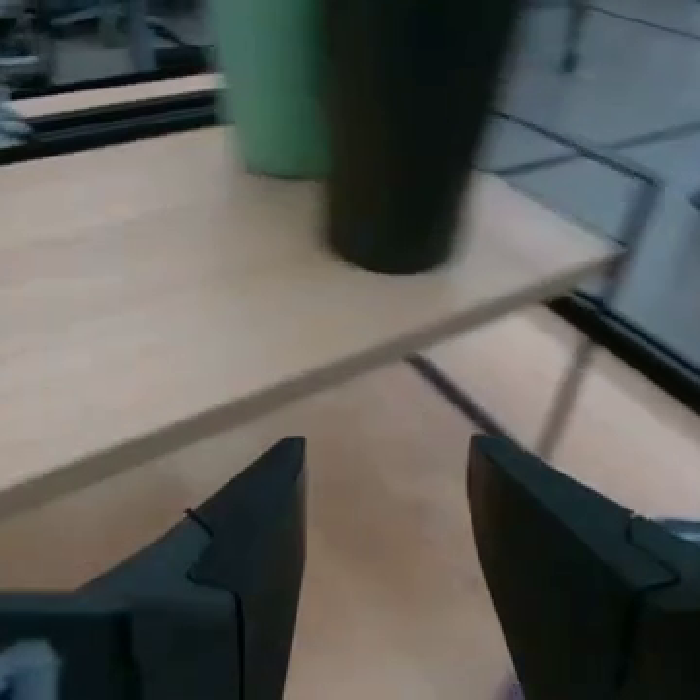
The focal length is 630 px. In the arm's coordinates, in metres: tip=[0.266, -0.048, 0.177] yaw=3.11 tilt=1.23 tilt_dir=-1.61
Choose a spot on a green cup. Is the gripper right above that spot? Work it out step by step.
Green cup: pixel (269, 30)
Where the gripper would land: (366, 604)
Error right in the picture ~ -0.032 m
Error up in the picture ~ 0.198 m
Picture right, in the arm's axes = (cos(yaw), sin(yaw)) = (cos(3.11), sin(3.11)) = (-1.000, 0.032)
Picture up, in the arm's axes = (-sin(yaw), cos(yaw)) = (-0.032, -1.000)
Move = error right * picture right + error up * picture up = -0.032 * (-1.000, 0.032) + 0.198 * (-0.032, -1.000) = (0.026, -0.199) m
Goal = tip + move = (0.266, -0.048) + (0.026, -0.199) = (0.292, -0.247) m
Length of the move = sqrt(0.026**2 + (-0.199)**2) = 0.201 m
Lined up (within 0.02 m)? 0.201 >= 0.02, so no
